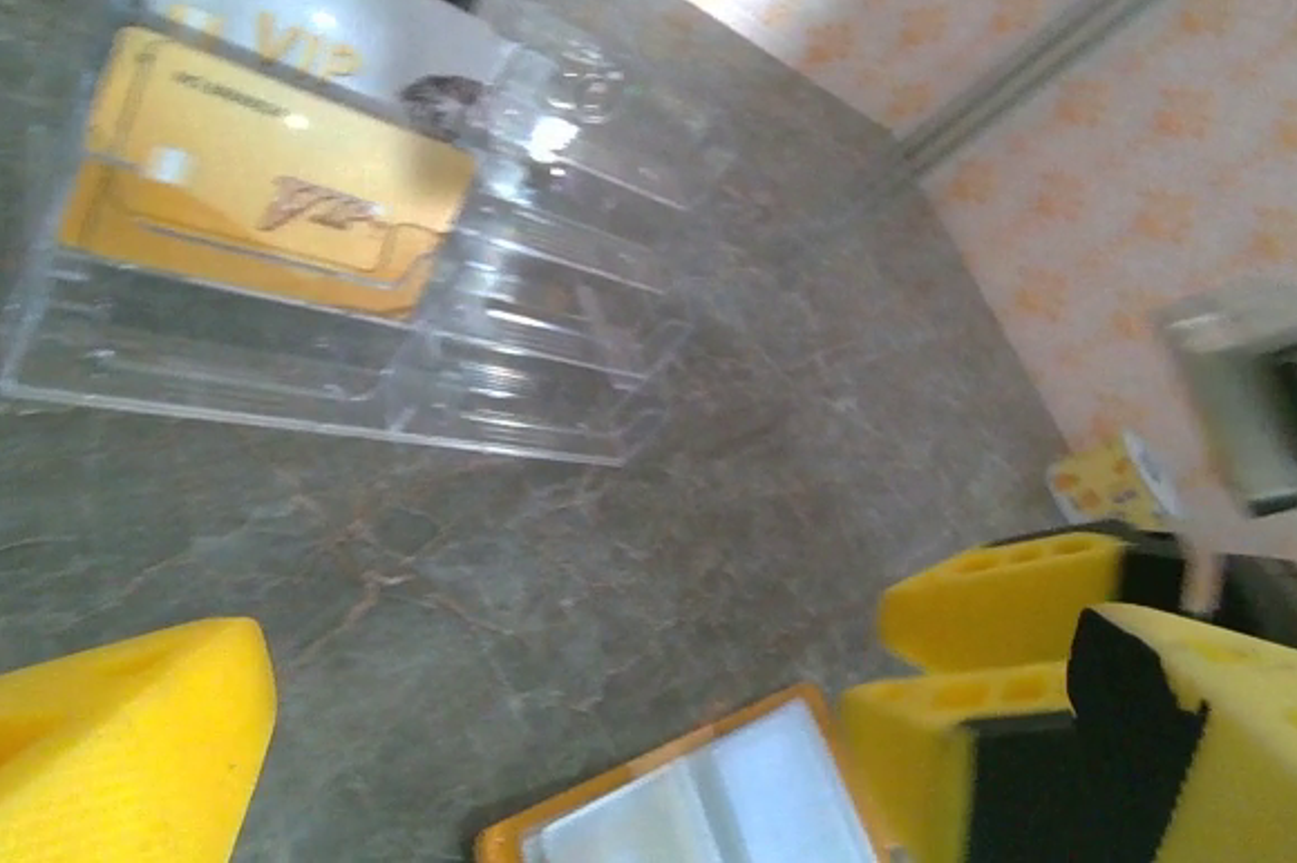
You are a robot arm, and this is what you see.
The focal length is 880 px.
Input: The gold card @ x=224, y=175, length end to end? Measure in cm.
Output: ~8.9 cm
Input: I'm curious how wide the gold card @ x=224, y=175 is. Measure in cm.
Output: ~5.4 cm
